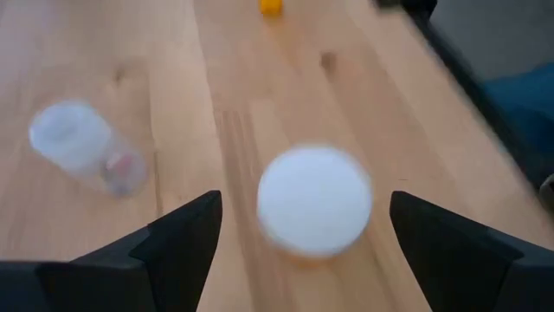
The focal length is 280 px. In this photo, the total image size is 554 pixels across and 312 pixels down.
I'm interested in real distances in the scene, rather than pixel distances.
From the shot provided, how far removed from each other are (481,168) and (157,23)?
0.954ft

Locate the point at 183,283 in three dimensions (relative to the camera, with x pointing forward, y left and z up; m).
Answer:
(0.076, 0.026, -0.034)

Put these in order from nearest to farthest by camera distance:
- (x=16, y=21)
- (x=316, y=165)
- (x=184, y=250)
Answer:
1. (x=184, y=250)
2. (x=316, y=165)
3. (x=16, y=21)

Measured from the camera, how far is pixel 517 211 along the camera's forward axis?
6.49 inches

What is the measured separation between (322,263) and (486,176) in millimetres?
119

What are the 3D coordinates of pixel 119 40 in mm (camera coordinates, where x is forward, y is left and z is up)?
(253, 146, 108)

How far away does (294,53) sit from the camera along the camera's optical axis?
23.5 centimetres

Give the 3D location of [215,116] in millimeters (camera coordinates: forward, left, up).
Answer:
(208, 47, 32)

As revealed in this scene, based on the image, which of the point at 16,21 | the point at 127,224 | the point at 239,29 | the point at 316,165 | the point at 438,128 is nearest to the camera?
the point at 316,165

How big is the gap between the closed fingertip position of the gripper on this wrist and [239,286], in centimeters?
7.4

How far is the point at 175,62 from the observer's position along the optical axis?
0.236 meters

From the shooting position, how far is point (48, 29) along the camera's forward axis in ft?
0.868

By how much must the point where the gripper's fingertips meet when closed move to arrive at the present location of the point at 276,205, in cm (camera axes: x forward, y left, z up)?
(-0.2, 1.1, 0.1)

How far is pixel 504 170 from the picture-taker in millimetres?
177

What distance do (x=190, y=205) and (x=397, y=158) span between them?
0.470 feet

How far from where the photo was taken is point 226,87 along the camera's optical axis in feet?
0.722

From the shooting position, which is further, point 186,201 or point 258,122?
point 258,122

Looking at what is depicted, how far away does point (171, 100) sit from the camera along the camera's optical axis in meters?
0.217

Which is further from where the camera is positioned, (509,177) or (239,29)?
(239,29)

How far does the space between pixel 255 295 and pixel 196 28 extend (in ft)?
0.752

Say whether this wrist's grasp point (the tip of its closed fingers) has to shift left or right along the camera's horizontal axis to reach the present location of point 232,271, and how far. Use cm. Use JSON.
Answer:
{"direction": "left", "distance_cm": 3.6}

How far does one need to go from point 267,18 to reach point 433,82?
0.502 ft

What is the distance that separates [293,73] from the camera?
22.4cm

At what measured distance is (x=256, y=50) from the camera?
0.238 m

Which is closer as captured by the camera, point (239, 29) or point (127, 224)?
point (127, 224)

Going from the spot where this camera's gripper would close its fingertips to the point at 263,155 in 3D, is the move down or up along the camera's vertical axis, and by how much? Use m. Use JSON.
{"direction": "up", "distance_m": 0.022}

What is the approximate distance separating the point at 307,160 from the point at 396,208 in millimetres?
38
